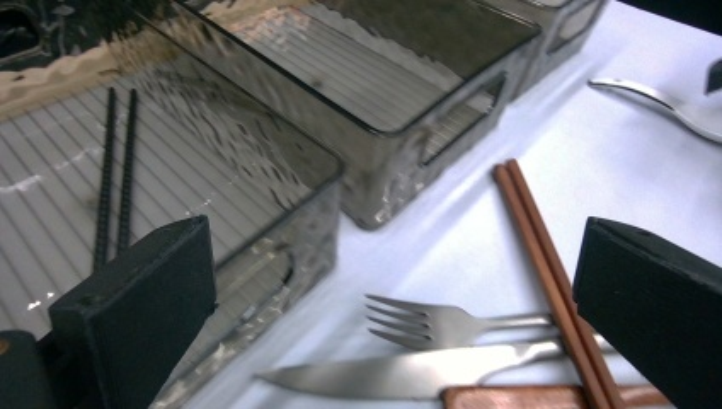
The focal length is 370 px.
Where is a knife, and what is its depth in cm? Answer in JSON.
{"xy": [409, 375], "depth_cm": 16.9}
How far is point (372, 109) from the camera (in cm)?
28.6
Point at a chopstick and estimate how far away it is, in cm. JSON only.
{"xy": [600, 387], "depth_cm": 16.1}
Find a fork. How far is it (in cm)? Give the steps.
Location: (431, 328)
Opposite edges: (455, 346), (459, 309)
Apparent size = √((459 - 455)² + (346 - 309)²) = 37 px
Physical size ≈ 2.0 cm
Distance = focal length · physical size / apparent size = 370 · 2.0 / 37 = 20.0 cm
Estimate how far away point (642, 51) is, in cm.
37.2
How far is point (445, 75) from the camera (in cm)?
31.1
